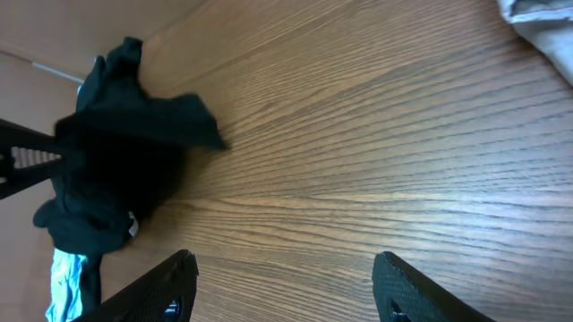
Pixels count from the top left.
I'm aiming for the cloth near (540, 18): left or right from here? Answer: Right.
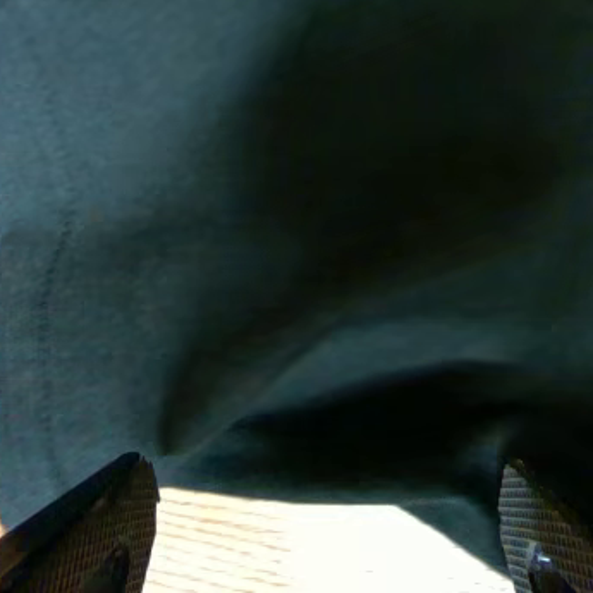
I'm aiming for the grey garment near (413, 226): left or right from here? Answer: Right.
